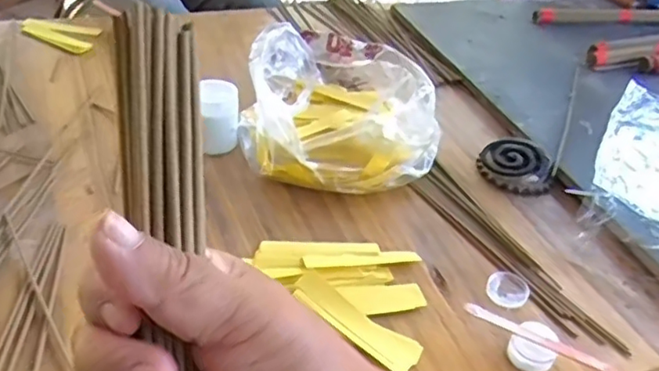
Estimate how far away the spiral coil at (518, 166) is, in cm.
70.0
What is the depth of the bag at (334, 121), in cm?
70.8
